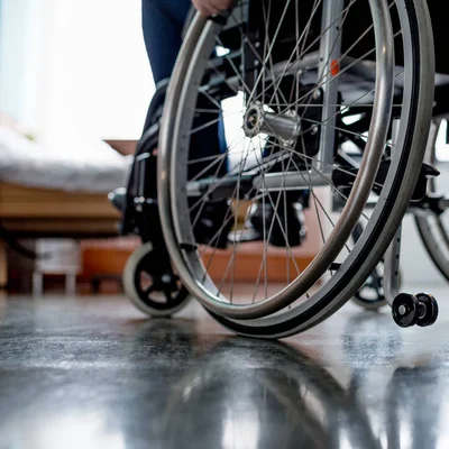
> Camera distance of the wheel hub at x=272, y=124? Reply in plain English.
5.2 ft from the camera.
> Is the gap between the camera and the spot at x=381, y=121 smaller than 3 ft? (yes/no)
no
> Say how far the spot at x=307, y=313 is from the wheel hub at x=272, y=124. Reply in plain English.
Somewhere around 1.0 ft.
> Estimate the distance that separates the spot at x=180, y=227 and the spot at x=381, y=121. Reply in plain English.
Around 1.5 ft.
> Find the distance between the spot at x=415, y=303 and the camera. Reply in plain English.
4.8 ft from the camera.
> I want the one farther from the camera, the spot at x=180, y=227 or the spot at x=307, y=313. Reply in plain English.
The spot at x=180, y=227 is deeper.
